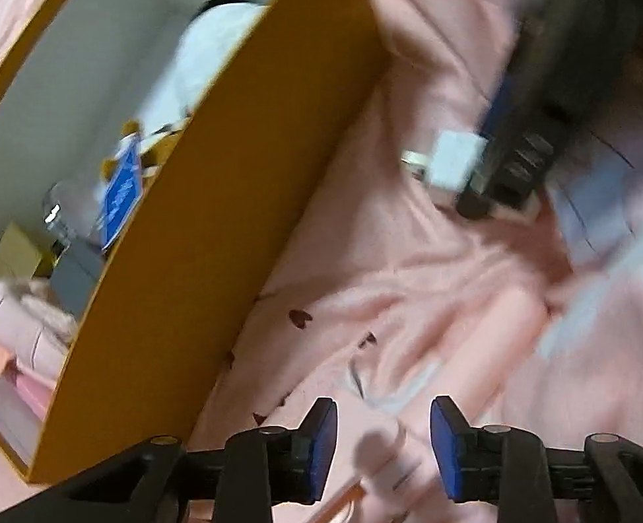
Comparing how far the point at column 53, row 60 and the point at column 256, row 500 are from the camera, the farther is the point at column 53, row 60.
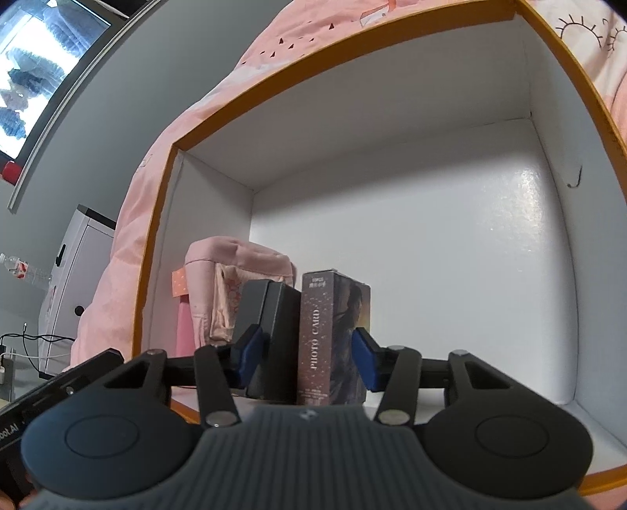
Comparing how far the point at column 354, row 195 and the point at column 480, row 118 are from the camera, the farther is the point at column 354, row 195.
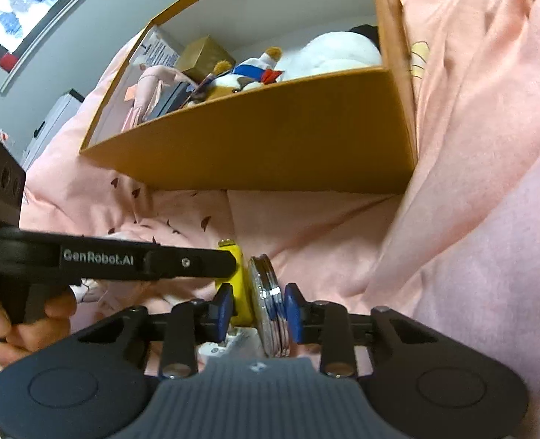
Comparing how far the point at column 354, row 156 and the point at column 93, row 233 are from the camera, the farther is the point at column 93, row 233.
